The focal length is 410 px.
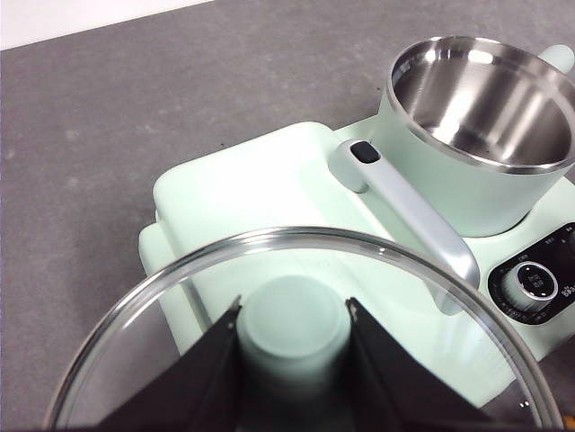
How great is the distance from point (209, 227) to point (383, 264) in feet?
0.499

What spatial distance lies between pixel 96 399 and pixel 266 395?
0.076m

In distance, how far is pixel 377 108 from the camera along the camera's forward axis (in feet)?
1.684

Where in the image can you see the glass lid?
(135, 353)

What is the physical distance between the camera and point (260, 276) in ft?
0.618

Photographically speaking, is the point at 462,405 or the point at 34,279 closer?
the point at 462,405

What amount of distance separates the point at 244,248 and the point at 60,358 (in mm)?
229

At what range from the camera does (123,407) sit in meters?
0.073

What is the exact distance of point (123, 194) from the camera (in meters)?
0.412

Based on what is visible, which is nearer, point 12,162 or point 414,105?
point 414,105

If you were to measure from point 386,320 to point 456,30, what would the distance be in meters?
0.589

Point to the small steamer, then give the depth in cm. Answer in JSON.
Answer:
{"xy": [467, 180], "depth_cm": 29.3}

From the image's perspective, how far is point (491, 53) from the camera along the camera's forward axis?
365 mm

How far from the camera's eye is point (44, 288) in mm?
348

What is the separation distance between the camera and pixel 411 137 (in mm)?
301

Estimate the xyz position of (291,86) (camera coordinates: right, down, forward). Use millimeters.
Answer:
(-3, -167, 526)

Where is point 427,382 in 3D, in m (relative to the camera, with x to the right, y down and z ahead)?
(0.025, 0.031, 0.077)

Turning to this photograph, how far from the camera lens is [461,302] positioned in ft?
0.523

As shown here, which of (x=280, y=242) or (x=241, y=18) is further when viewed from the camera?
(x=241, y=18)
